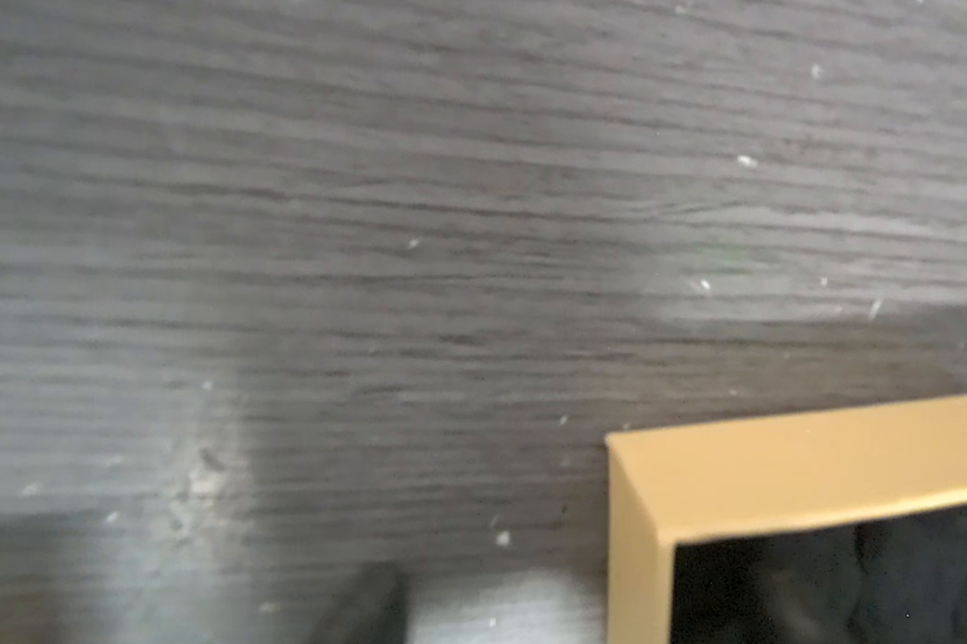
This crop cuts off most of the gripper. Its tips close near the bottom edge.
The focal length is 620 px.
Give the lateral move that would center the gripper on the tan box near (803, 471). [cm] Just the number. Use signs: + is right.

3.4

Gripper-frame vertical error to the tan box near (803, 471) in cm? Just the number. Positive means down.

-2.1

